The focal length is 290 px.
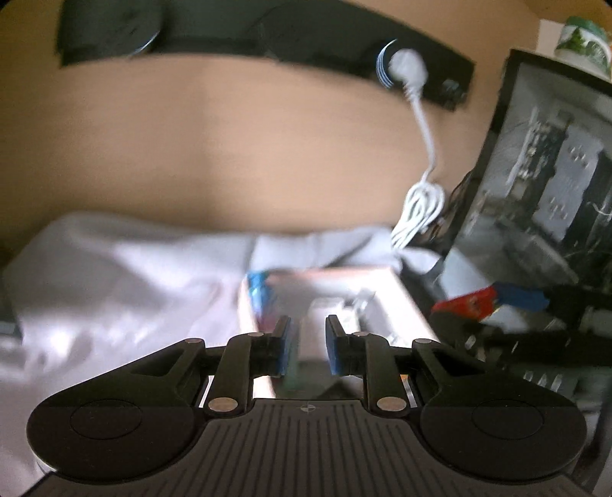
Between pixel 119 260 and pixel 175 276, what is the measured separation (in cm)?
6.3

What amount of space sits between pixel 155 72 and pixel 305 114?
6.74 inches

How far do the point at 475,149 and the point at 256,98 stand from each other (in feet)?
1.202

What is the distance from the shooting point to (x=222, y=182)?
31.0cm

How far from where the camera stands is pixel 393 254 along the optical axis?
40.5 centimetres

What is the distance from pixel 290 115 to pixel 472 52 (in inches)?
11.57

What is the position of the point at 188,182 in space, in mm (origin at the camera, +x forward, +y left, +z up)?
(295, 133, 79)

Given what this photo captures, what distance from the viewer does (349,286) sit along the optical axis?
0.377 metres

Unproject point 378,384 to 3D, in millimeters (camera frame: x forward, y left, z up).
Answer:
(69, -19, -35)

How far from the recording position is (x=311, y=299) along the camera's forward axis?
35.7cm

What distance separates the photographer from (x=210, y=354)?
89mm

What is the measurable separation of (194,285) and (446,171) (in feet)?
1.333

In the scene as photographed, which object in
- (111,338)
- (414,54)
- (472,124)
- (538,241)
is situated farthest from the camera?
(472,124)

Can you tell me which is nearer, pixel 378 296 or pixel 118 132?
pixel 118 132

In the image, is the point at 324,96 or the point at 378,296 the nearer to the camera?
the point at 324,96

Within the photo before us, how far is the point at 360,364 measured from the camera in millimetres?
102

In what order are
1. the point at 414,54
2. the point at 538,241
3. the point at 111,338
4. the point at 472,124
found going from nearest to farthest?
the point at 414,54, the point at 111,338, the point at 538,241, the point at 472,124

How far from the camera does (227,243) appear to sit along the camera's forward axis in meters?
0.280

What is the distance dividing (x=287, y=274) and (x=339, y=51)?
0.256 m

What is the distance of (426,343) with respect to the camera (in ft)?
0.294

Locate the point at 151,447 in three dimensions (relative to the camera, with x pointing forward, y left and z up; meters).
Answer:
(0.041, 0.031, -0.039)

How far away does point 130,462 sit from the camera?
0.036m

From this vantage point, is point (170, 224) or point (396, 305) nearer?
point (170, 224)
